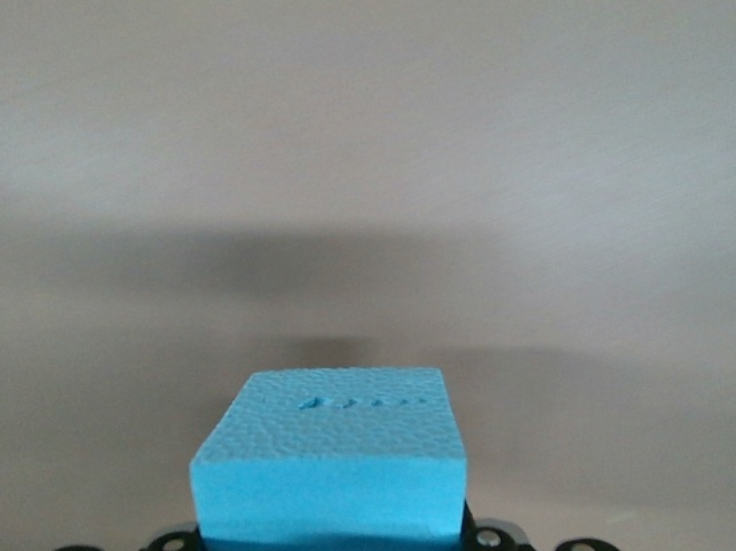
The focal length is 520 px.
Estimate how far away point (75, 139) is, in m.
0.243
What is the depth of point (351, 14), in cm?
22.1
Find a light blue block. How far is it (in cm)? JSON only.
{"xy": [327, 476], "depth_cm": 11.0}
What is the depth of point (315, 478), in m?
0.110
